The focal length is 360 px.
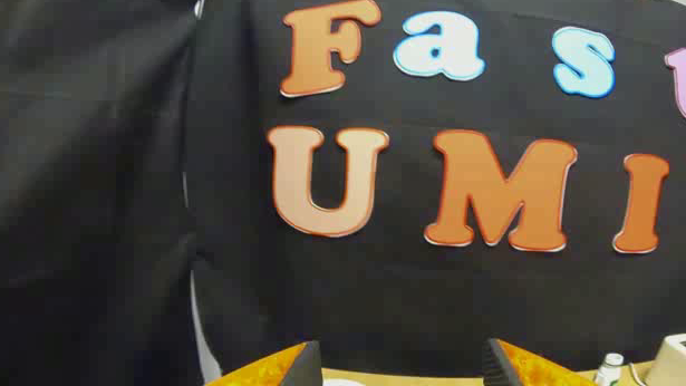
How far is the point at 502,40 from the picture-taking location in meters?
0.80

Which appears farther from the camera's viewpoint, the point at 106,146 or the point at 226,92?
the point at 226,92

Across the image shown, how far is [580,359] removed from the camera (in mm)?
748

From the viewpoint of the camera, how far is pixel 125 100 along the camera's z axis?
2.441 ft

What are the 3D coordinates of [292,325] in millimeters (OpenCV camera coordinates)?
(-159, 433, 973)

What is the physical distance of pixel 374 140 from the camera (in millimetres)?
876

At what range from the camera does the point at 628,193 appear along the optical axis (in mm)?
718

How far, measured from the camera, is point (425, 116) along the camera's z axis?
0.85 meters

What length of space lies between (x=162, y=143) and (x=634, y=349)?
5.022 feet

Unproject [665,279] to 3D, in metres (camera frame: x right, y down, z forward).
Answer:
(0.908, 0.284, 0.680)

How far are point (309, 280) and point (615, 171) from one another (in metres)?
0.89

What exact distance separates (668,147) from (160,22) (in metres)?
1.50

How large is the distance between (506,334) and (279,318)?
65.4 cm

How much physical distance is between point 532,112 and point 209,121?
0.90 m

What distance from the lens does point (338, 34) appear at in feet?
2.96

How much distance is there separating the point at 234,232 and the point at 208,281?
207mm

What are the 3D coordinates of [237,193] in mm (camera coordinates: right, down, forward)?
(-306, 1, 993)

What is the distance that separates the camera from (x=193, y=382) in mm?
918

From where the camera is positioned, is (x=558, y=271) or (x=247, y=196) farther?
(x=247, y=196)

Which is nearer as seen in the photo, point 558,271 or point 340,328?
point 558,271

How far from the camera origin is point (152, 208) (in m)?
0.86
